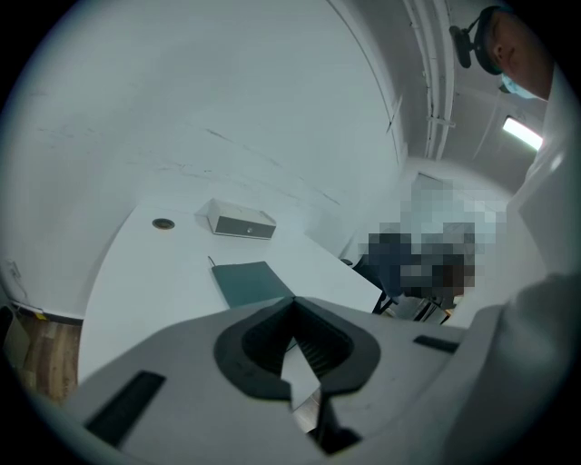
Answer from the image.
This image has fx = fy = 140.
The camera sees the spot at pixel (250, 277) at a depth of 29.4 centimetres.
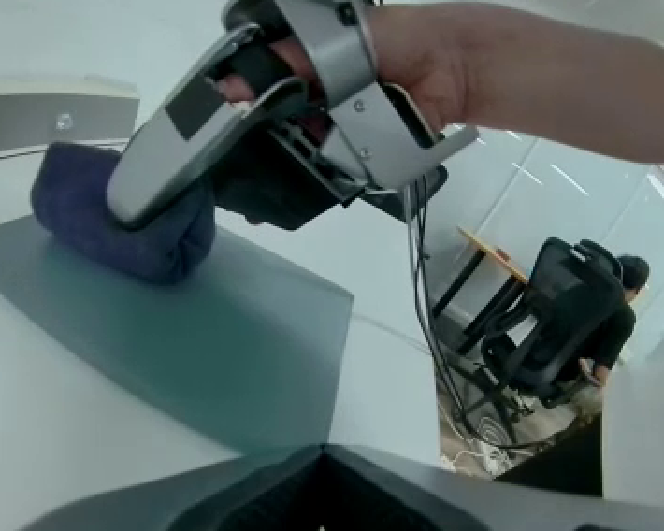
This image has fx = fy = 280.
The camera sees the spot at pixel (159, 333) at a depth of 11.8 centimetres.
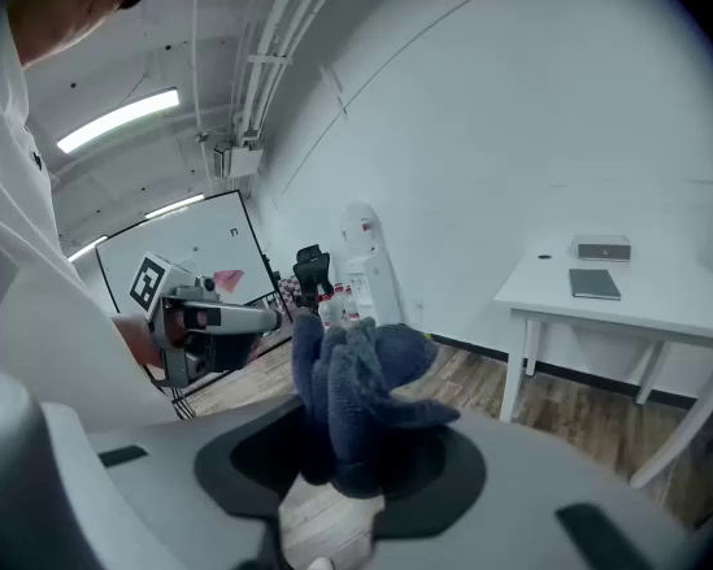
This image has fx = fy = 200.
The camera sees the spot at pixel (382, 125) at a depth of 109.7 centimetres.
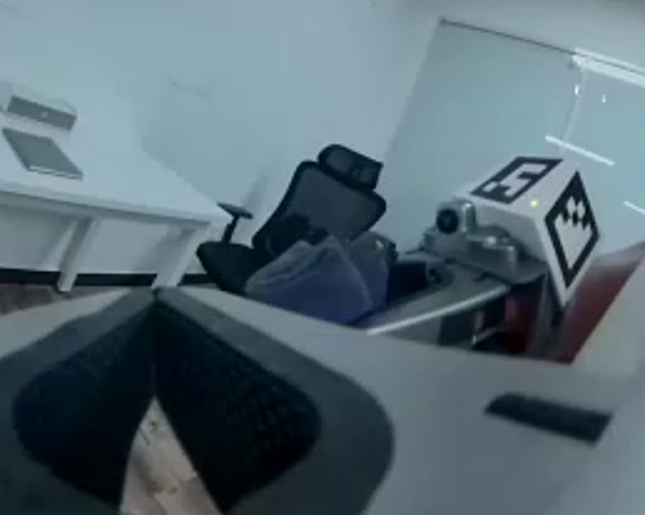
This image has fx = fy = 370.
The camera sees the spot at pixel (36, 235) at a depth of 111.1 centimetres.
